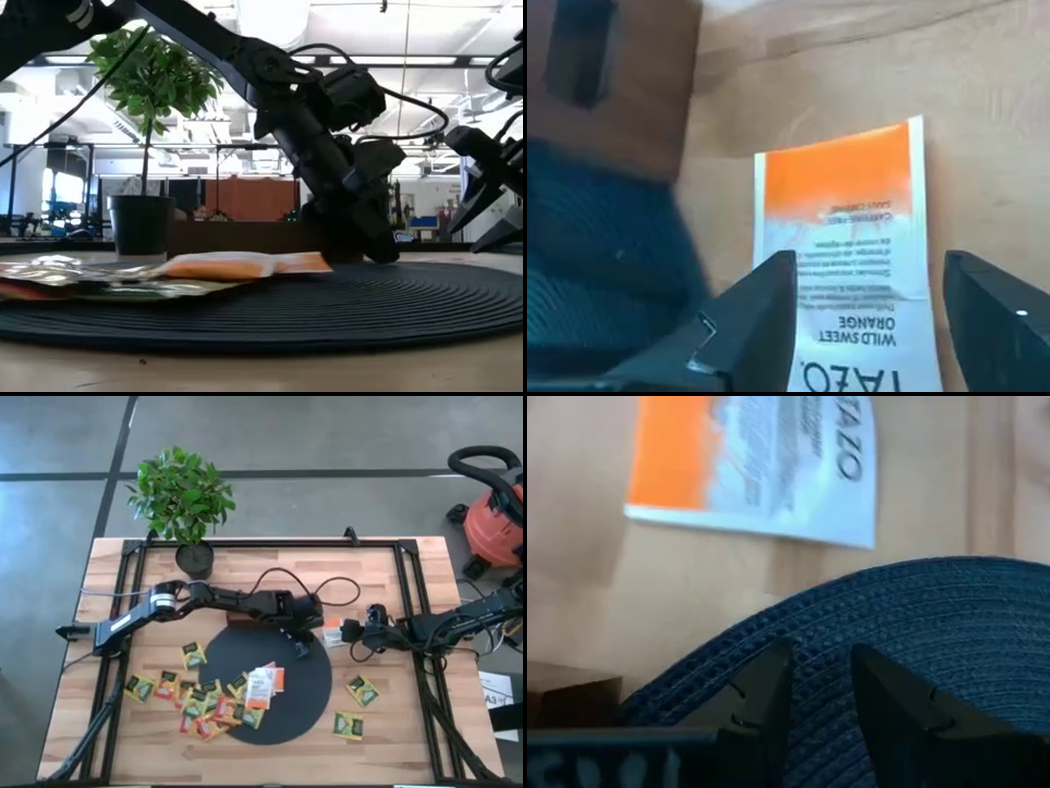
- range to point <664, 165>: 0.199 meters.
- point <871, 160> vs point <670, 107> nearer: Point <871, 160>.
- distance the white-and-orange tea sachet near <851, 264> to point <818, 170>: 0.032 meters.
- nearer the camera, the white-and-orange tea sachet near <851, 264> or point <1025, 192>: Point <1025, 192>.
- point <874, 125> z-depth: 0.142 meters.
